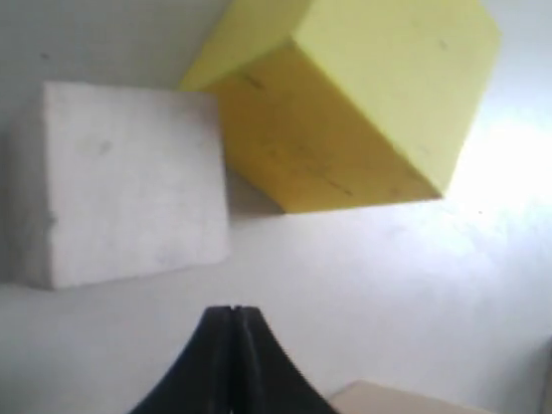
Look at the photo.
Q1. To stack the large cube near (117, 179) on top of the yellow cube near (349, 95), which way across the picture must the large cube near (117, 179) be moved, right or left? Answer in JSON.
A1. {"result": "right"}

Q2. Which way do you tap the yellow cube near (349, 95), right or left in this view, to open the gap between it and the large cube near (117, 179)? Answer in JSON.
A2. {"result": "right"}

